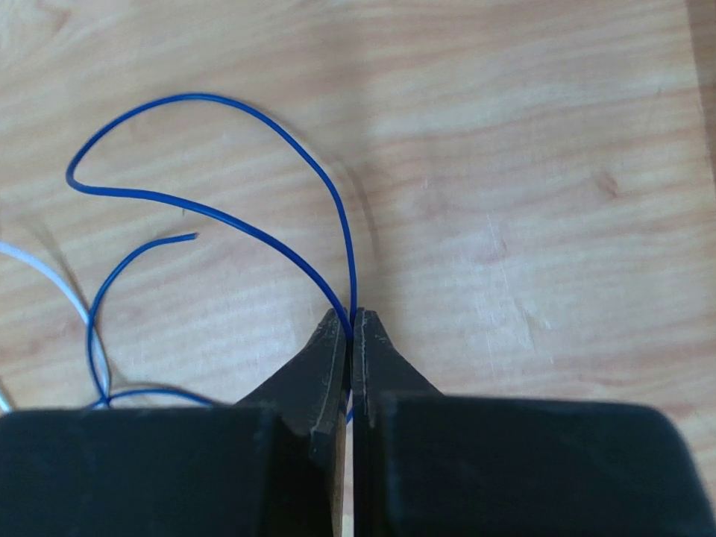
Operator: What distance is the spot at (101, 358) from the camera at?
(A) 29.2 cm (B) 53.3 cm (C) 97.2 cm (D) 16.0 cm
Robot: D
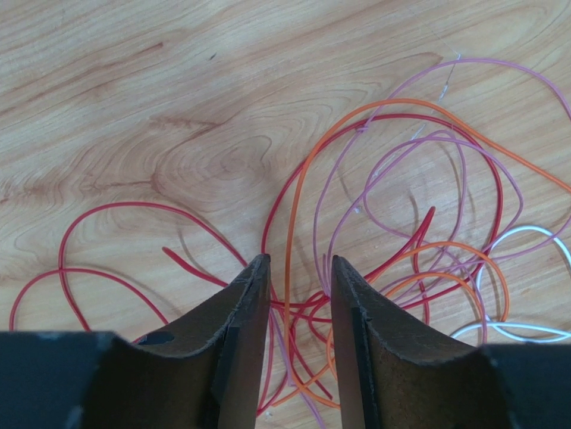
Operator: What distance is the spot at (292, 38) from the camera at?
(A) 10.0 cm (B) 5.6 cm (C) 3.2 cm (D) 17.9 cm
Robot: D
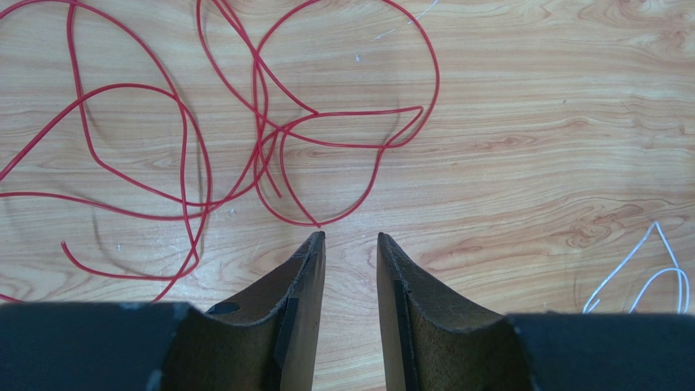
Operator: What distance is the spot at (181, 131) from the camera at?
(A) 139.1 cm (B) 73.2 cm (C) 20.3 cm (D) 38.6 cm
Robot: C
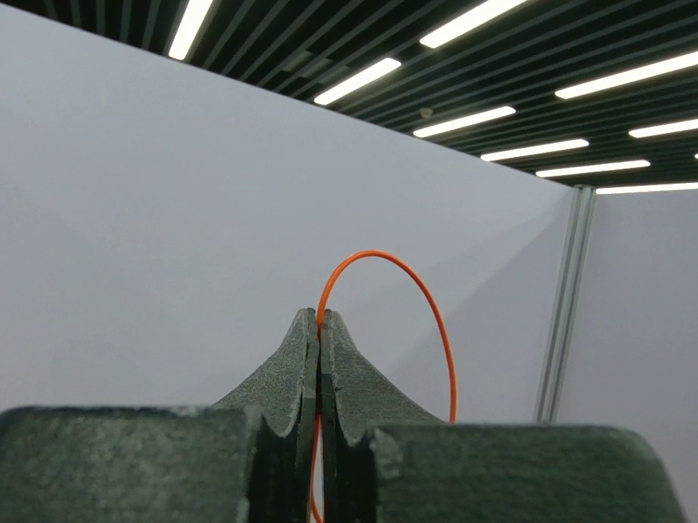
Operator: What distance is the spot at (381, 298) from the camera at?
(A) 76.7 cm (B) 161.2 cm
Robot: A
